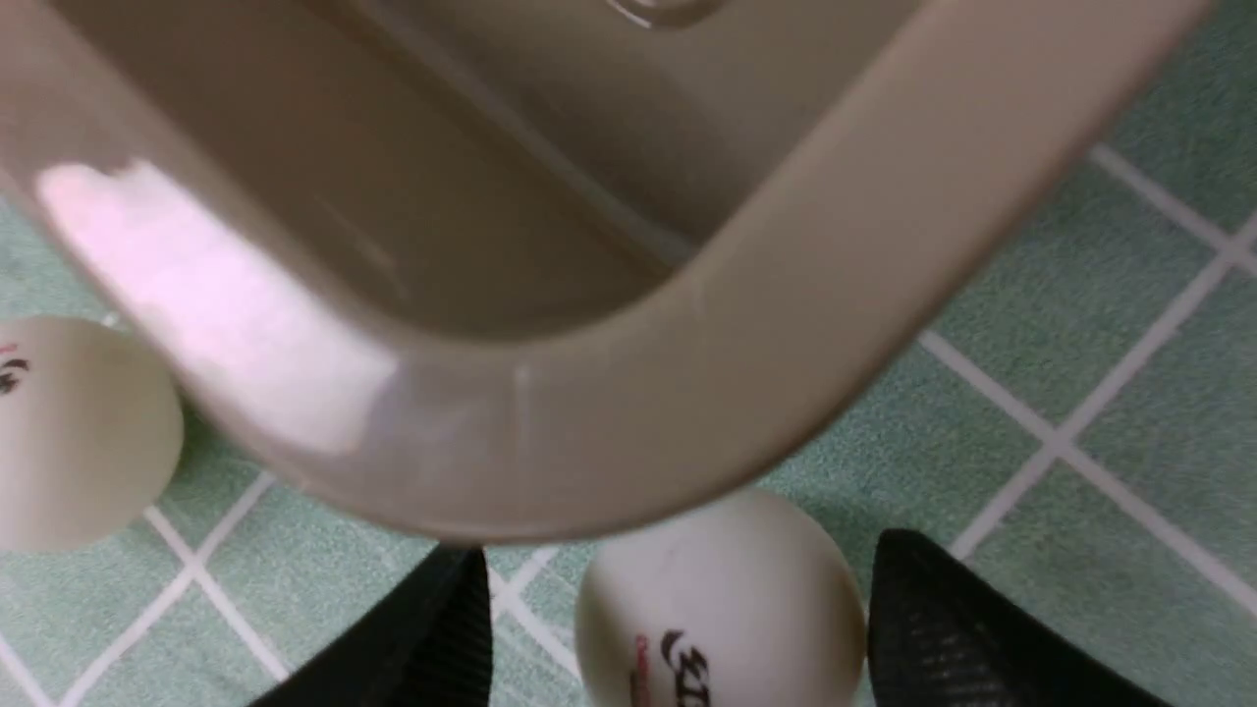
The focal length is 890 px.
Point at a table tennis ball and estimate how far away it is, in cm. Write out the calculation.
Pixel: (89, 401)
Edges: (91, 322), (91, 541)
Apparent size = 541 − 322 = 219 px
Real size ≈ 3.7 cm
Distance = focal length × real size / apparent size = 890 × 3.7 / 219 = 15.0 cm
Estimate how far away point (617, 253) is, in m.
0.151
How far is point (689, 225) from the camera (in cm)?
15.2
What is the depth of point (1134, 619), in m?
0.133
